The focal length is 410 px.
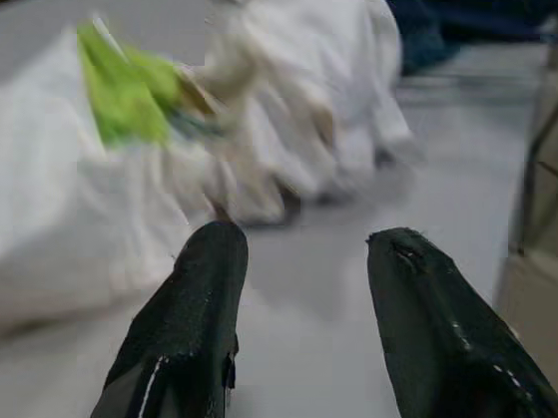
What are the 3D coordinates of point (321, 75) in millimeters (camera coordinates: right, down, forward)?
(23, -72, 217)

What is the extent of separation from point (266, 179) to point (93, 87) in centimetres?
11.1

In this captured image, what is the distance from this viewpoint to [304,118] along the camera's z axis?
21.3 cm

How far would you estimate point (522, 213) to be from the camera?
0.799 feet

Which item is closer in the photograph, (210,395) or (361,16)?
(210,395)

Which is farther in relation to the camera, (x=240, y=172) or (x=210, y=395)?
(x=240, y=172)

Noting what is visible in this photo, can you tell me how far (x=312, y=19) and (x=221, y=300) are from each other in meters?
0.20

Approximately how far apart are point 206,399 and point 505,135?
0.987 feet

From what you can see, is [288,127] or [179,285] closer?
[179,285]

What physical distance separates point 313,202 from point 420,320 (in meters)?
0.18

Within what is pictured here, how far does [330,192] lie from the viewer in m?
0.25

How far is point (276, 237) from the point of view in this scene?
23.2cm

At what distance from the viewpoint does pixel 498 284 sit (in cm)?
20.6

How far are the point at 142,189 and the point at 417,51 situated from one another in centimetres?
26.6

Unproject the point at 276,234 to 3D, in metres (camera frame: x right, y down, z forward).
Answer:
(-0.002, 0.015, 0.234)

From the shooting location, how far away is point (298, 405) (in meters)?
0.17

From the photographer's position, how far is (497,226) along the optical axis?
232mm

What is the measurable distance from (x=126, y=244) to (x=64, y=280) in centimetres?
3.3

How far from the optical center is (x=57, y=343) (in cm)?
19.0

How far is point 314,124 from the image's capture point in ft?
0.70

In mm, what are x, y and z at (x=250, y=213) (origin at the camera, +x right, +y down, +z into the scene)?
(-17, 3, 235)
